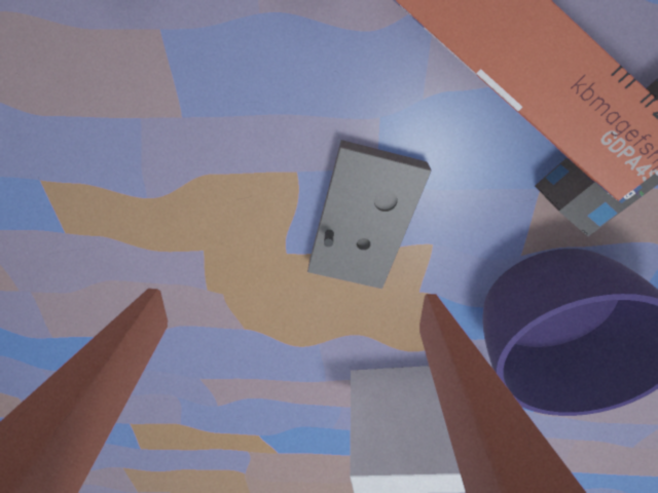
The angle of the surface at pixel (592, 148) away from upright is 76 degrees.
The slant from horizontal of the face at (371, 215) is 0 degrees.
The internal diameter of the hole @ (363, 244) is 1.1 centimeters.
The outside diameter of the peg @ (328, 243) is 0.7 centimeters.
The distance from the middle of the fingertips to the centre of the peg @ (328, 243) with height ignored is 7.0 centimeters.
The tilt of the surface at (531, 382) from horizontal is 86 degrees.
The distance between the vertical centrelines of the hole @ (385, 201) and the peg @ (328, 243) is 4.9 centimeters.
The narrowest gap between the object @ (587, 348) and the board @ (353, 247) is 8.8 centimeters.
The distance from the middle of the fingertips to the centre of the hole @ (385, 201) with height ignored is 6.0 centimeters.
